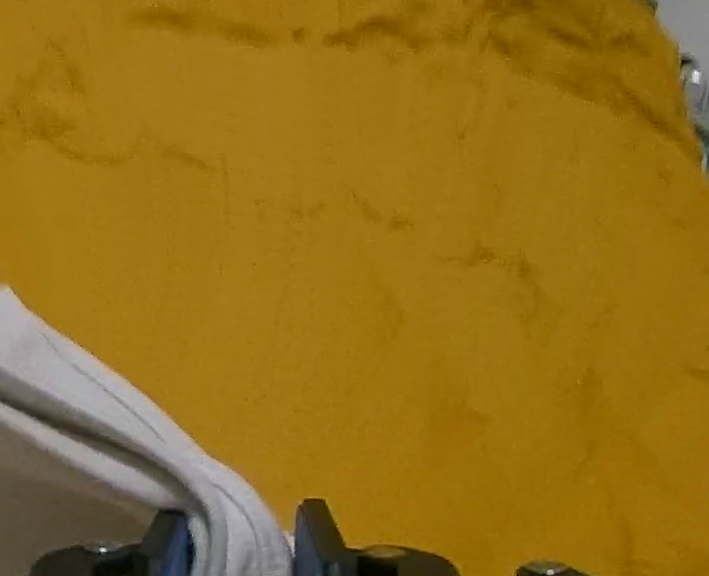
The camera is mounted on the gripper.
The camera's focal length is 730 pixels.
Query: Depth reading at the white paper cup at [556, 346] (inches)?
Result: The camera can't see the white paper cup from here.
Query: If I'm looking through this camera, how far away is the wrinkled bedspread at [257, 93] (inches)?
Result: 19.5 inches from the camera.
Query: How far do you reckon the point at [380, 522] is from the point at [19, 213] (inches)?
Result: They're about 8.4 inches apart.
